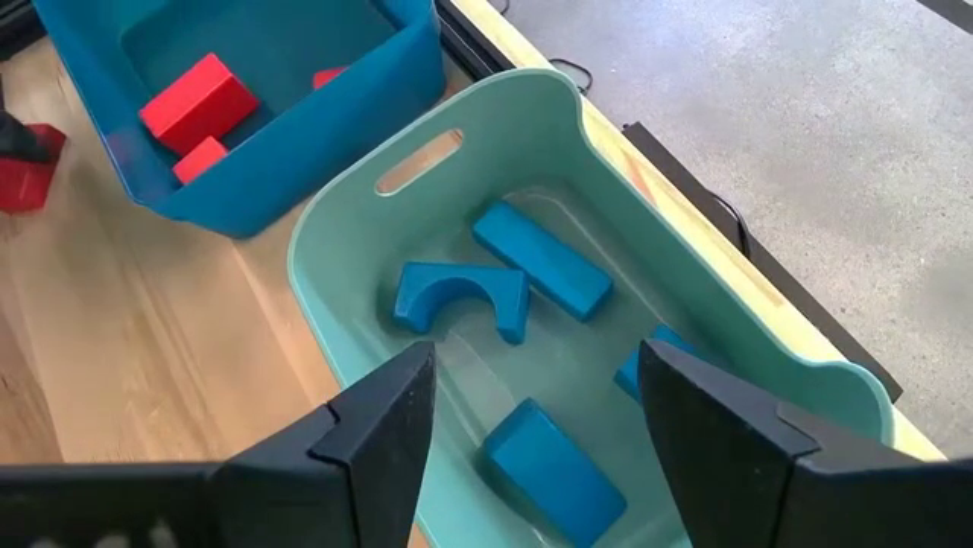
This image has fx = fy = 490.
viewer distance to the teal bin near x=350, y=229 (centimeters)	23.0
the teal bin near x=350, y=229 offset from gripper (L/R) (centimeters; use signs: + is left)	7.9
